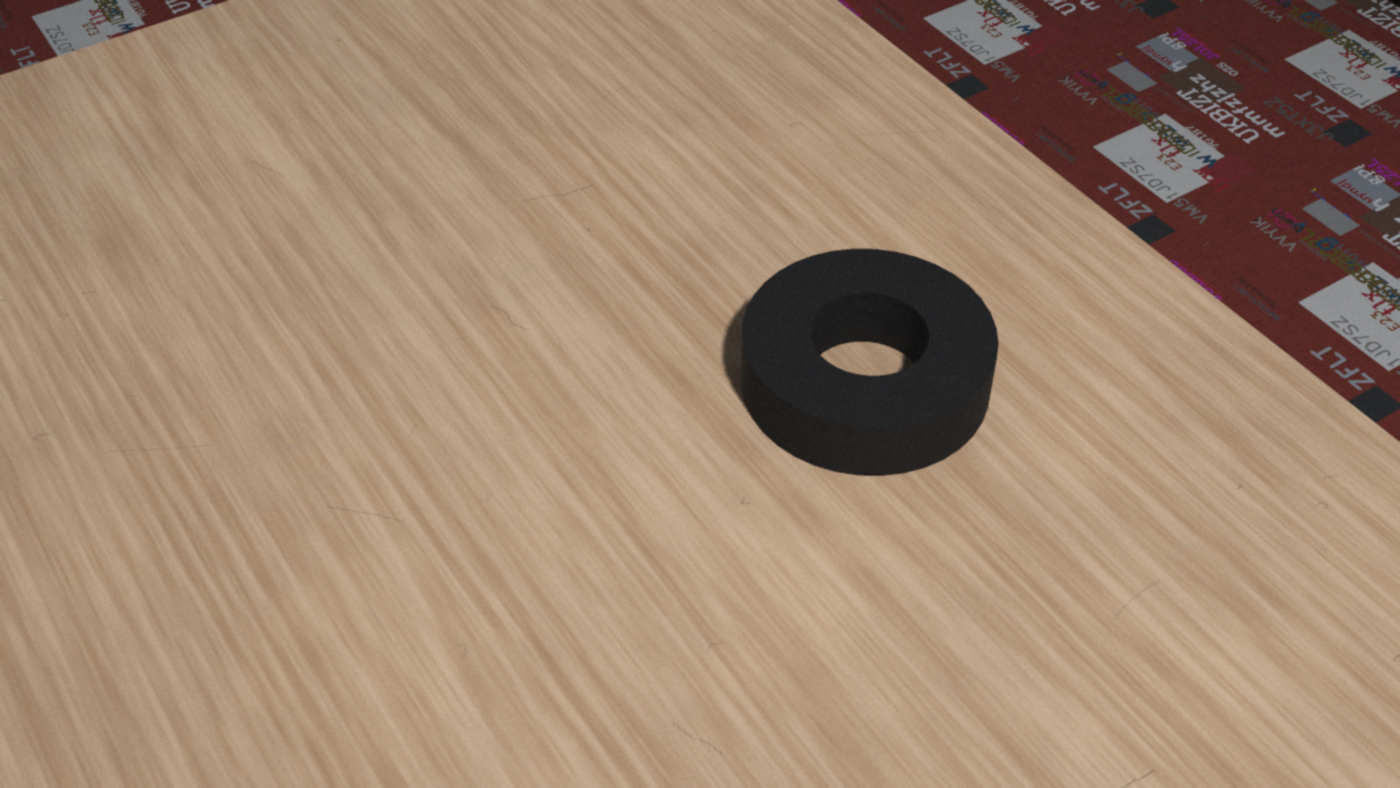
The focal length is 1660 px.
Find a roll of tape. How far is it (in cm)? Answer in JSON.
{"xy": [858, 406], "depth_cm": 42.9}
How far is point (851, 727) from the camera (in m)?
0.385
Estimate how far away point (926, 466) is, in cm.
44.0
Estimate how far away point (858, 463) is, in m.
0.434
